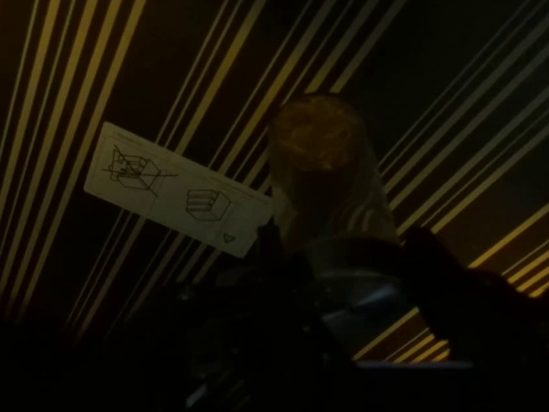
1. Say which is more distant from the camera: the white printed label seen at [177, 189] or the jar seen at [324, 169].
The white printed label
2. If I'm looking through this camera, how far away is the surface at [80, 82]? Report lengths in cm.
22.5 cm
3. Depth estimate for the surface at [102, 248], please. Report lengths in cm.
29.4 cm
